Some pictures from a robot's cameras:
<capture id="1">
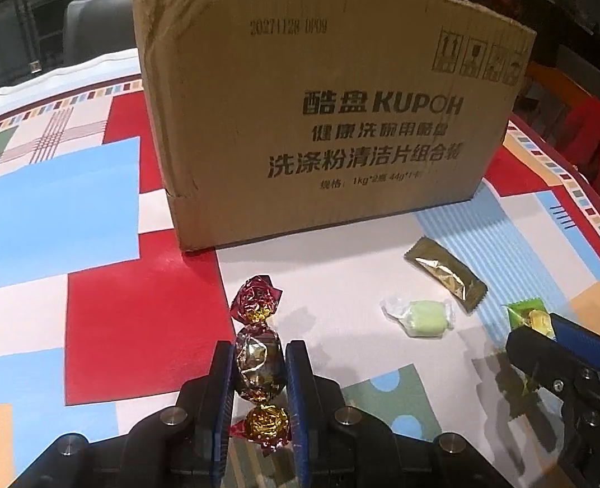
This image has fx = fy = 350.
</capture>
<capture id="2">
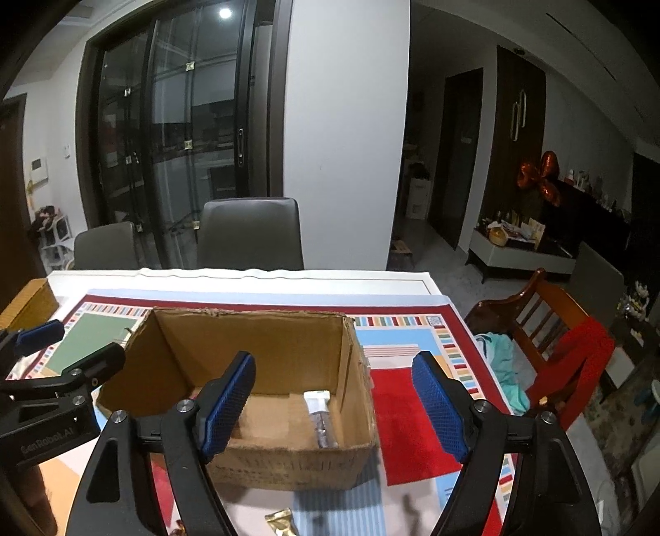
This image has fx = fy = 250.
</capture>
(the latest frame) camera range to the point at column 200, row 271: 23.8 inches
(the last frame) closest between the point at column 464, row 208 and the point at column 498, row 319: the point at column 498, row 319
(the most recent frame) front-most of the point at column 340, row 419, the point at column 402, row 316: the point at column 340, row 419
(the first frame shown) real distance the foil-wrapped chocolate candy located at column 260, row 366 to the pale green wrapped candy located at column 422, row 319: 4.2 inches
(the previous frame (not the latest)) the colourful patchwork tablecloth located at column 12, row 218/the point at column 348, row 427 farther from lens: the colourful patchwork tablecloth located at column 12, row 218
